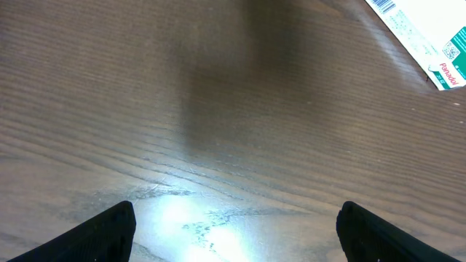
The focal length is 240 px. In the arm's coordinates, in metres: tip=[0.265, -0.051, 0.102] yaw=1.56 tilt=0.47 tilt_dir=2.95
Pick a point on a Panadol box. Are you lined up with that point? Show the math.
Panadol box: at (426, 22)
Where the gripper would land: (221, 170)
Gap right in the picture ≈ 0.191 m
Gap up in the picture ≈ 0.139 m
Picture right, in the arm's axes = (cos(yaw), sin(yaw)) = (cos(1.56), sin(1.56)) = (0.011, 1.000)
Picture up, in the arm's axes = (-sin(yaw), cos(yaw)) = (-1.000, 0.011)
Move = gap right × picture right + gap up × picture up = 0.191 × (0.011, 1.000) + 0.139 × (-1.000, 0.011) = (-0.137, 0.193) m
Goal = tip + move = (0.265, -0.051) + (-0.137, 0.193) = (0.128, 0.142) m
Distance to move = √((-0.137)² + 0.193²) = 0.237 m
Lined up (within 0.02 m)? 0.237 ≥ 0.02, so no
